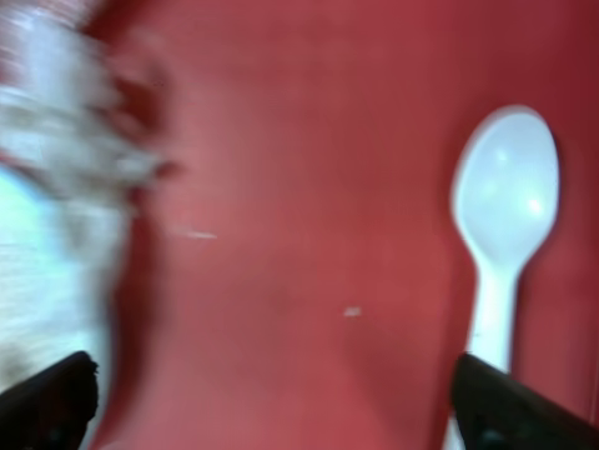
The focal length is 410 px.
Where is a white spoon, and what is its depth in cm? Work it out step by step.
Pixel: (506, 188)
Edge pixels: (456, 221), (538, 246)
Size in pixels = sqrt((538 - 456)^2 + (246 - 221)^2) = 86 px
True size ≈ 2.8 cm
Depth = focal length * true size / size in pixels = 410 * 2.8 / 86 = 13.3 cm
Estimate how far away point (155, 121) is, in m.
0.19
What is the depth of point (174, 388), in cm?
18.8
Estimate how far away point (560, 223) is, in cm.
14.4
